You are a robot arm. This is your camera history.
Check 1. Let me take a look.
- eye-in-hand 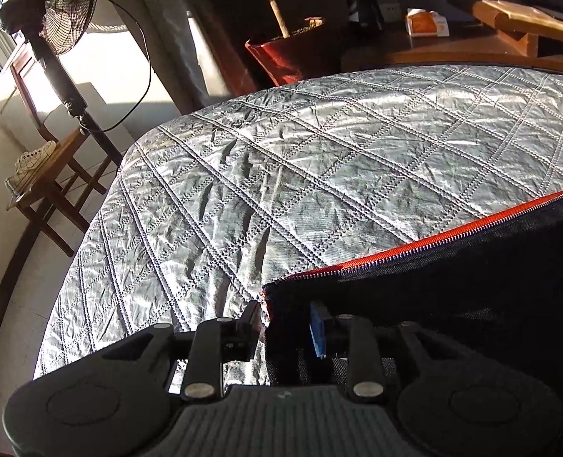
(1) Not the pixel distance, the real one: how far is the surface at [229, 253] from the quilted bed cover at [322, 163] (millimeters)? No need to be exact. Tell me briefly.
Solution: Just about 111 mm.
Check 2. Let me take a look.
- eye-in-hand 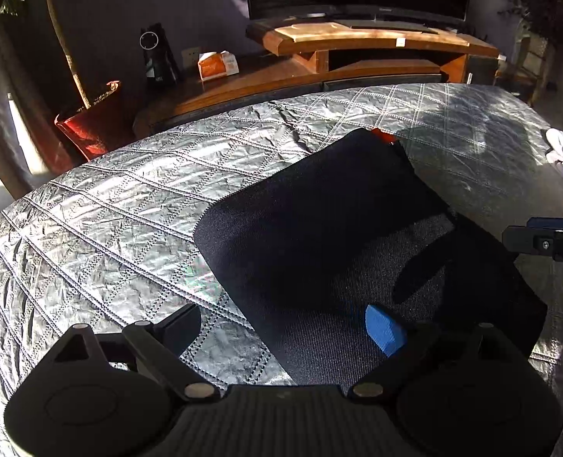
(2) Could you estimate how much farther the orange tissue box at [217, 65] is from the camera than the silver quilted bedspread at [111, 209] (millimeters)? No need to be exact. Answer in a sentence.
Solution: It's 539 mm farther away.
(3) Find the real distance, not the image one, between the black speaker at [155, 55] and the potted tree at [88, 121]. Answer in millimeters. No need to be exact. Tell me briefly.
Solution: Just about 326 mm.
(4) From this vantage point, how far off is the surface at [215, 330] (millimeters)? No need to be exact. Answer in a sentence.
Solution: I'd say 204 mm.
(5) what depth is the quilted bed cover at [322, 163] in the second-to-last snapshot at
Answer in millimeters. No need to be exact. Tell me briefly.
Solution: Maybe 245 mm.
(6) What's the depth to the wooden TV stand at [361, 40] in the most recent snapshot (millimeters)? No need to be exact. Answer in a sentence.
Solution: That's 776 mm.
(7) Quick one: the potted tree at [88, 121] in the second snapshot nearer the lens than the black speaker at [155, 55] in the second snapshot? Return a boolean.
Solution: true
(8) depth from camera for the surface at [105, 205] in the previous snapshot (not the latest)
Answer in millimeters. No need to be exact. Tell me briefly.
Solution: 352 mm or so.
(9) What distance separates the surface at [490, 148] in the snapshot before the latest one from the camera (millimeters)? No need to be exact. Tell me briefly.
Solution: 194 mm from the camera.
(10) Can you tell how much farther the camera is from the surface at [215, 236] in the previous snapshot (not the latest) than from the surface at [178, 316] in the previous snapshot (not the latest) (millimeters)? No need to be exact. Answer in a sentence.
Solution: The surface at [215, 236] in the previous snapshot (not the latest) is 33 mm farther back.
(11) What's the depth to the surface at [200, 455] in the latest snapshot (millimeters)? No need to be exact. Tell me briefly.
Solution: 38 mm or so.
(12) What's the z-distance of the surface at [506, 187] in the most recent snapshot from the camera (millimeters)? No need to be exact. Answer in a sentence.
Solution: It's about 284 mm away.
